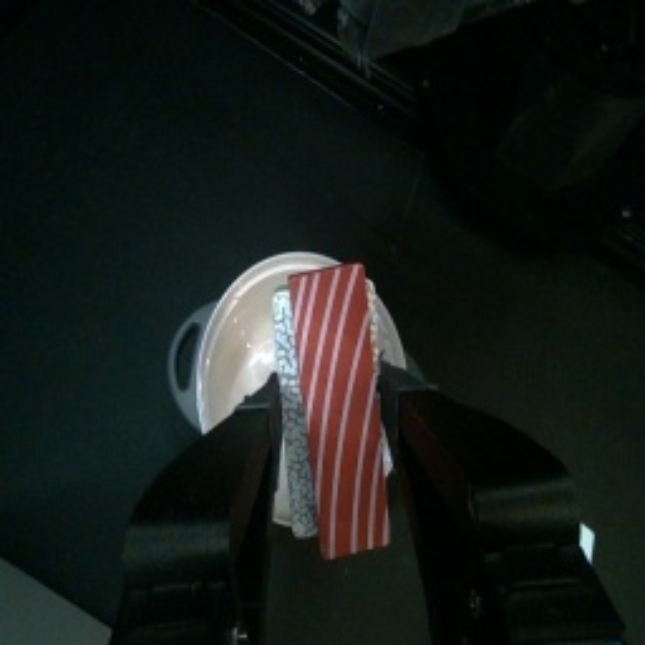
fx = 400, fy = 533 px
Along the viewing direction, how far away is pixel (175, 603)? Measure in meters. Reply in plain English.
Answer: Pixel (175, 603) lies at roughly 0.069 m from the camera.
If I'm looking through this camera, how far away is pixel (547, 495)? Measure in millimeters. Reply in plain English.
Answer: From the lens, pixel (547, 495) is about 73 mm away.
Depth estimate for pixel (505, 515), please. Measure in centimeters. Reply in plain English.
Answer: Measured from the camera, pixel (505, 515) is 7.2 cm away.
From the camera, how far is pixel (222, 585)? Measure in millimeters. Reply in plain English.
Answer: In camera coordinates, pixel (222, 585) has a depth of 70 mm.
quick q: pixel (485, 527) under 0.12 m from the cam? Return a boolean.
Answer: true
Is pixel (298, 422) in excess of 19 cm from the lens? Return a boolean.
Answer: false
